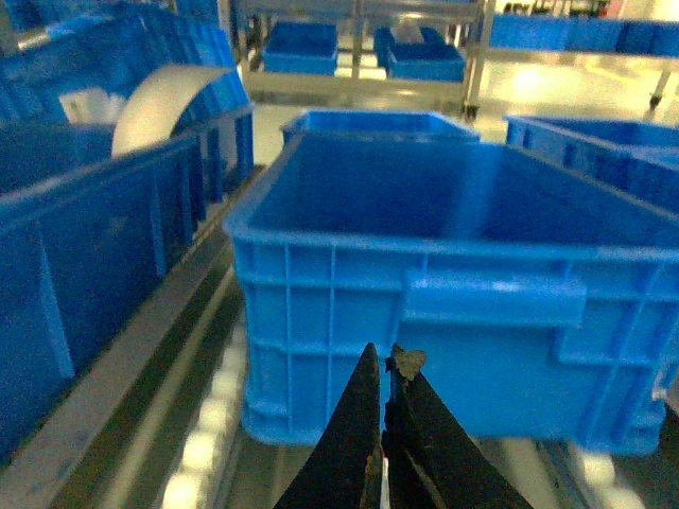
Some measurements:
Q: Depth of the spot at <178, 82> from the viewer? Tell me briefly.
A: Roughly 55.9 cm.
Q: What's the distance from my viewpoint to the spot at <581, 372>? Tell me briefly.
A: Looks like 28.3 cm.
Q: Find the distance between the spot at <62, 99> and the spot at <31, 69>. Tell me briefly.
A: Somewhere around 4.8 cm.
